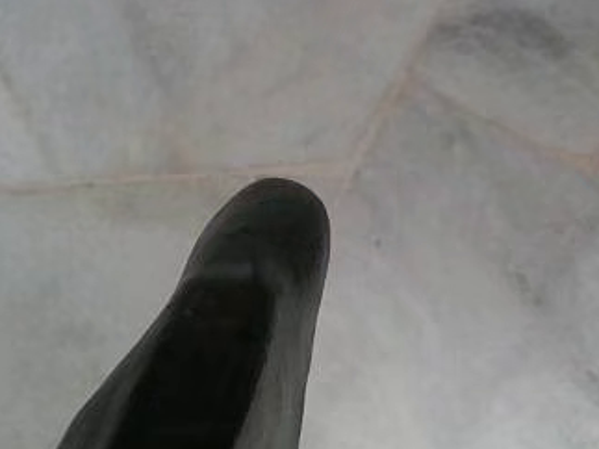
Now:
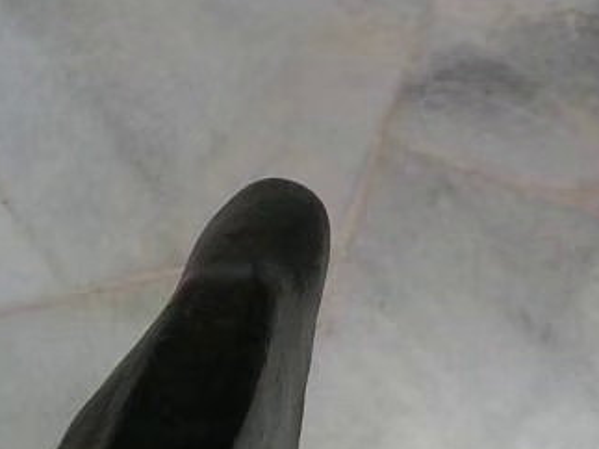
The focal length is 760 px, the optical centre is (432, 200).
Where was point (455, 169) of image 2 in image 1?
[475, 116]
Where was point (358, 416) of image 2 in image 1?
[335, 353]
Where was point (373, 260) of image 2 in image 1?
[377, 196]
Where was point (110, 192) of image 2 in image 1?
[118, 85]
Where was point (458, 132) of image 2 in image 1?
[485, 79]
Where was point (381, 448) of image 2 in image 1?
[353, 388]
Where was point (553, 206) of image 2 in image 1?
[568, 169]
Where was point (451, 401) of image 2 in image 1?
[432, 351]
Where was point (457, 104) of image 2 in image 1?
[488, 51]
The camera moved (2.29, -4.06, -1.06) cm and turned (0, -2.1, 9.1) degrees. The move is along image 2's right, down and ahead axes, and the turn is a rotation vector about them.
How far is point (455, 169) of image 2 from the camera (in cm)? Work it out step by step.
Same point in image 1: (475, 116)
Lens distortion: small
Corrected for the turn = (475, 116) rotated by (0, 2.1, -9.1) degrees = (489, 108)
Disparity in y = 108 - 169 = -61 px
Pixels from centre = 108 - 200 = -92 px
Depth = (focal length * move down - pixels from centre * move ahead) / disparity = (760 * (-4.06) - (-92) * (-1.06)) / (-61) = (-3085.6 - 97.52) / (-61) = -3183.12 / (-61) = 52.2 cm
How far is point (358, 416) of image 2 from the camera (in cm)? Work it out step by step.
Same point in image 1: (335, 353)
Lens distortion: small
Corrected for the turn = (335, 353) rotated by (0, 2.1, -9.1) degrees = (388, 364)
Disparity in y = 364 - 416 = -52 px
Pixels from centre = 364 - 200 = 164 px
Depth = (focal length * move down - pixels from centre * move ahead) / disparity = (760 * (-4.06) - 164 * (-1.06)) / (-52) = (-3085.6 - (-173.84)) / (-52) = -2911.76 / (-52) = 56.0 cm
